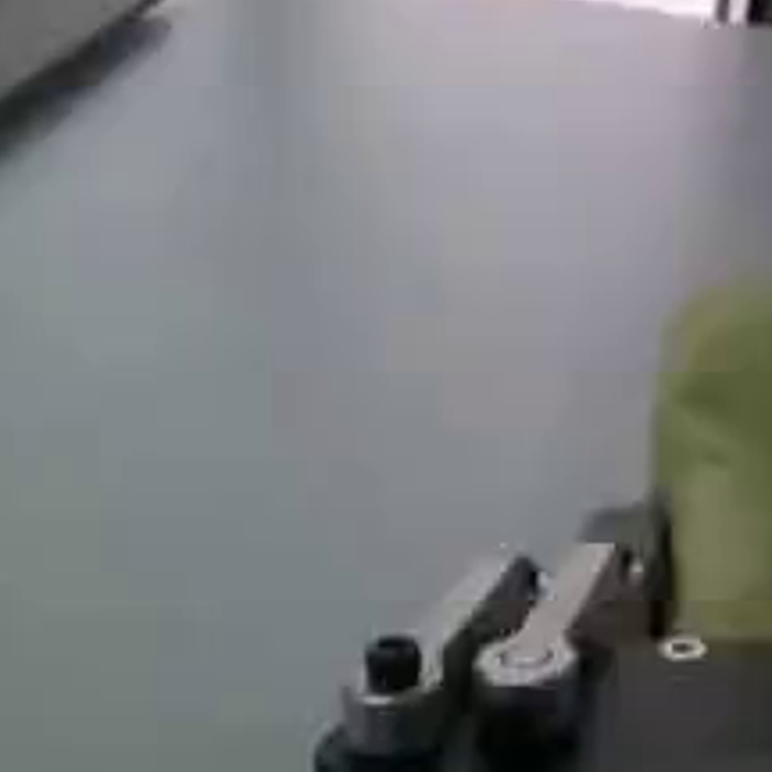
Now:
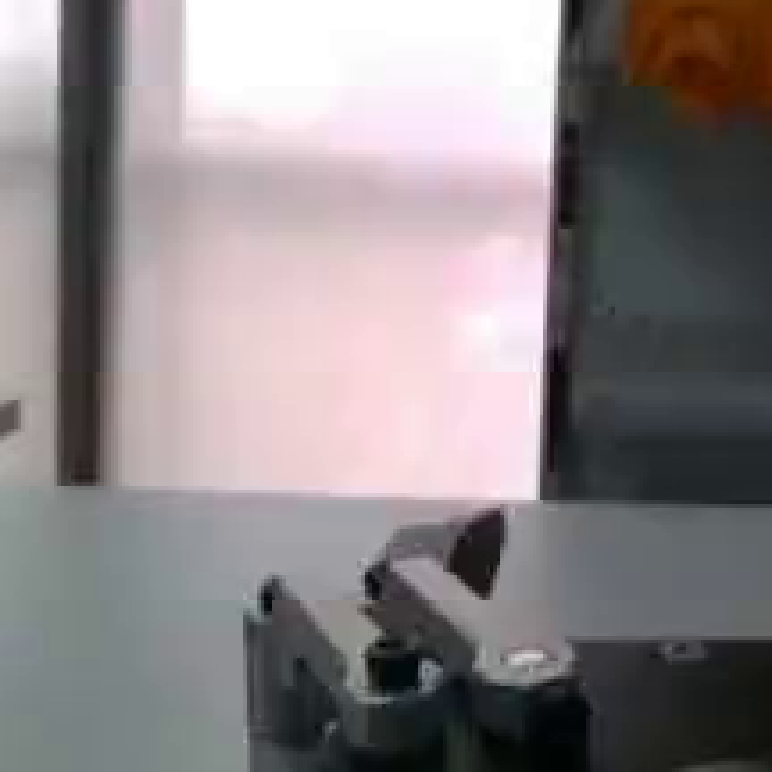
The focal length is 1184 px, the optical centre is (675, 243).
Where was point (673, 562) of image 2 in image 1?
out of view
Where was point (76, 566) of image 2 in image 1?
[363, 28]
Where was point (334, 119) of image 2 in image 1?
out of view
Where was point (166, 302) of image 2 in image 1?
out of view
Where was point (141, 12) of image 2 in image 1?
out of view
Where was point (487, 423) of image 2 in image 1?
out of view
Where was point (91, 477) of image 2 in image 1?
out of view
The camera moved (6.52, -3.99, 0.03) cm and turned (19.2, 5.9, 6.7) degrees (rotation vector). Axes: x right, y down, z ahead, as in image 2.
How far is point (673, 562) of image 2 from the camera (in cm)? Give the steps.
In image 1: out of view, so can't triangulate
Depth by eye ~ 54.4 cm
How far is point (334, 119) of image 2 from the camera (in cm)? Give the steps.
In image 1: out of view, so can't triangulate
Depth by eye ~ 170.8 cm
